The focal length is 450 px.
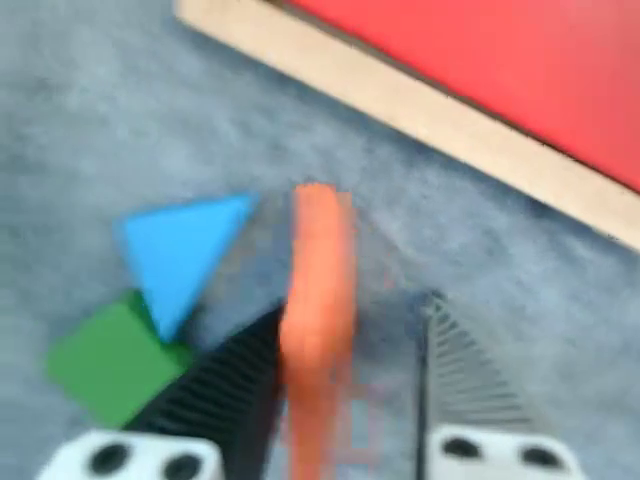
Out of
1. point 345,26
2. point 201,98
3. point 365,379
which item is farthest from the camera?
point 365,379

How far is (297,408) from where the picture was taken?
0.370 ft

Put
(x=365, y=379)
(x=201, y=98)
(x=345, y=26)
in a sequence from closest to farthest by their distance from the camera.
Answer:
(x=345, y=26) → (x=201, y=98) → (x=365, y=379)

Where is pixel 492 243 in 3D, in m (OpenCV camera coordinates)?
(0.046, 0.001, 0.120)

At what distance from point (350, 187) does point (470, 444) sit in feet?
0.214

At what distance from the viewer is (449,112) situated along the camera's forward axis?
0.094 meters

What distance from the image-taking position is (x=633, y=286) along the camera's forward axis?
0.395 feet

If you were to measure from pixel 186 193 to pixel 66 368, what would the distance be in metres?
0.063

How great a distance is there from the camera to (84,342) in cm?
12.7

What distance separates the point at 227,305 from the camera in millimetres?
134

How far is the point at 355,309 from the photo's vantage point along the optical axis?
0.130 m

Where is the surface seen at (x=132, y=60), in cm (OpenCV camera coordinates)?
(-4.5, -4.3, 10.9)

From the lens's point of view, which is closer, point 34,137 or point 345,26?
point 345,26

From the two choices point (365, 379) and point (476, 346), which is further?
point (365, 379)

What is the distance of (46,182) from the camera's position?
0.124m

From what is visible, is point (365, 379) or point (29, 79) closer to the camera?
point (29, 79)

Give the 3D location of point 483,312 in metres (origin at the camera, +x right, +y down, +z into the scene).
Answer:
(0.046, 0.020, 0.127)

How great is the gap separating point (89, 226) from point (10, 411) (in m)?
0.083

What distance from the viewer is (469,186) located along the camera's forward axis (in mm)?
115

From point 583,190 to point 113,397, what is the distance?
0.448 feet

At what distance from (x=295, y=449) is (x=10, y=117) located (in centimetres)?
11.5

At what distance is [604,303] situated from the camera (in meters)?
0.123
